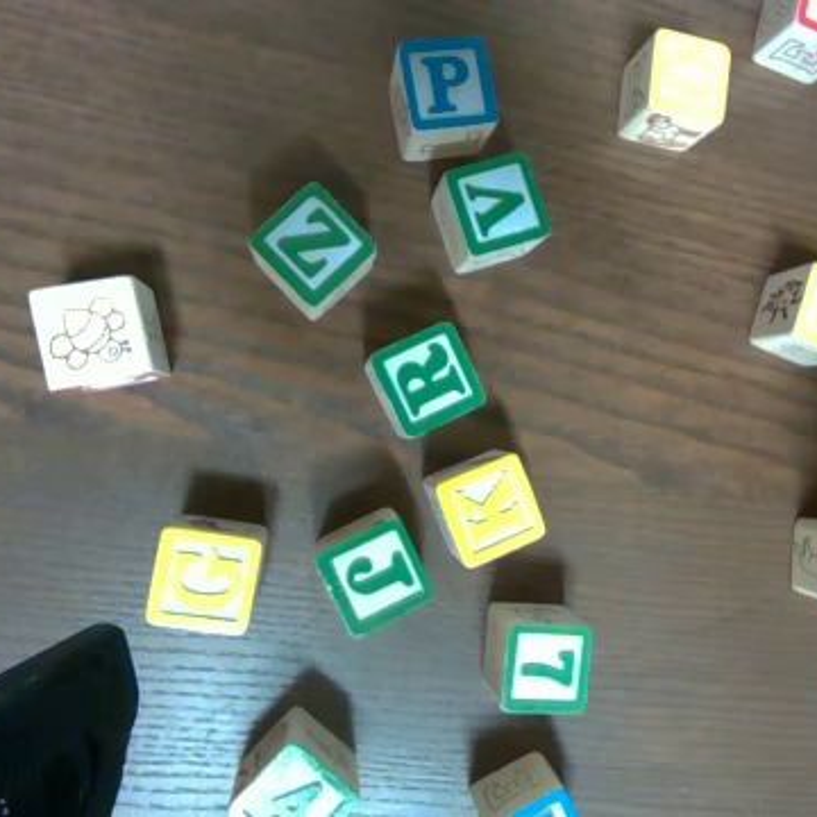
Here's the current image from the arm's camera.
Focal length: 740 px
Operator: Where is the blue-framed wooden cube at (441,87) relative to my fingertips, in my own frame, in cm?
Robot: left: 1 cm, up: 6 cm, forward: 19 cm
